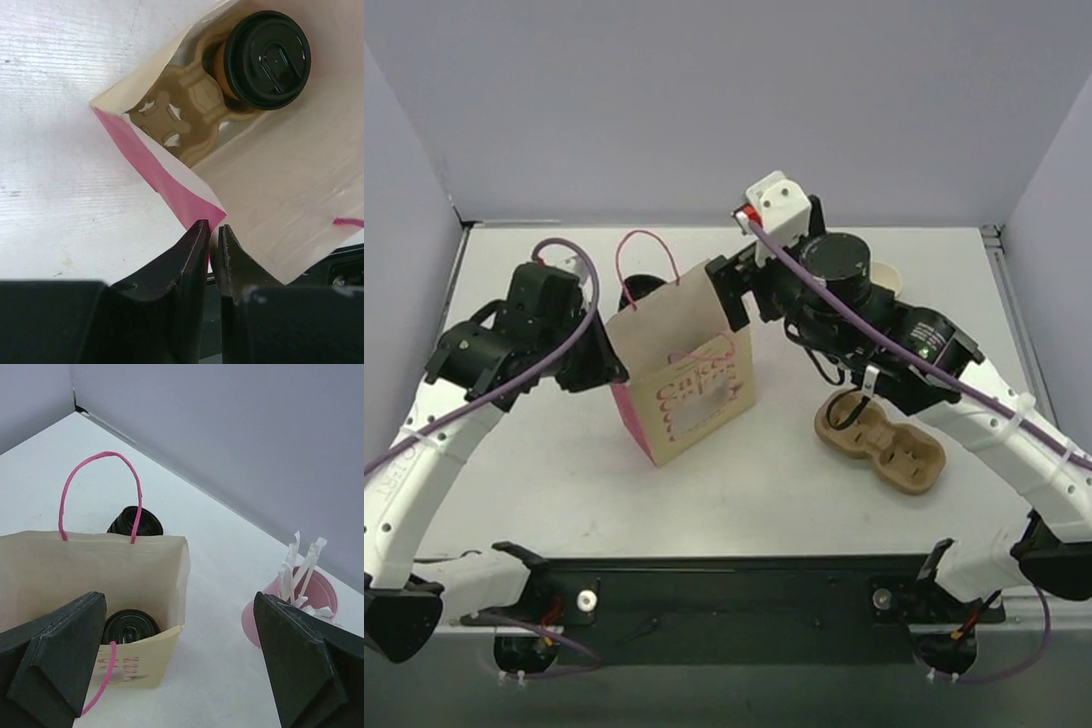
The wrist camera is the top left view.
What's the approach distance from the fingertips to the moulded cup carrier seen at [178, 106]? In centimetres, please.
19.5 cm
Where does the moulded cup carrier seen at [178, 106] sit laterally compared with the fingertips? In centimetres, please.
left by 4.5 cm
i need the depth for the takeout coffee seen at [266, 49]
In centimetres, please.
27.7 cm
Is the takeout coffee seen at [266, 49] right of the gripper or left of it?
right
